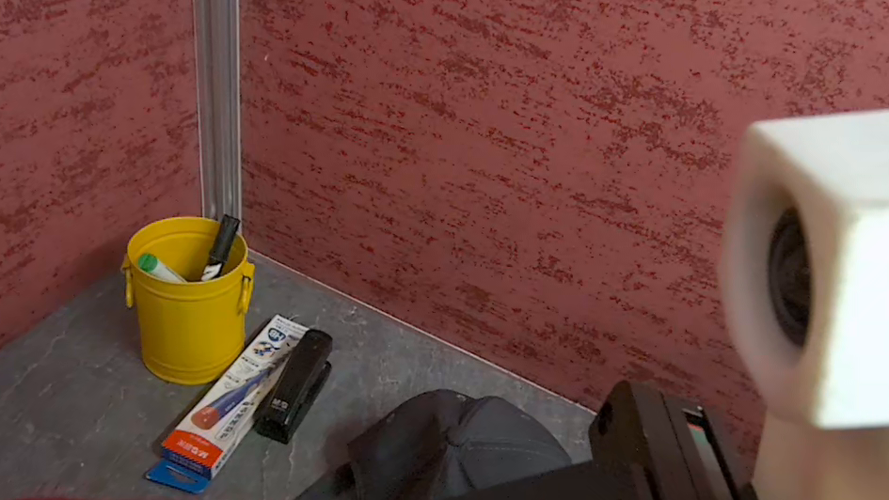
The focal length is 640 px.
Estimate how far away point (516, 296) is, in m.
0.71
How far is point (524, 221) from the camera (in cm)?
66.1
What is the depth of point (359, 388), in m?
0.64
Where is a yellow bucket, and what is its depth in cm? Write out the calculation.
Pixel: (195, 320)
Edge pixels: (188, 217), (188, 384)
Apparent size = 384 − 217 = 167 px
Actual size ≈ 14.4 cm
Distance from the camera = focal length × actual size ÷ apparent size = 640 × 14.4 ÷ 167 = 55.2 cm
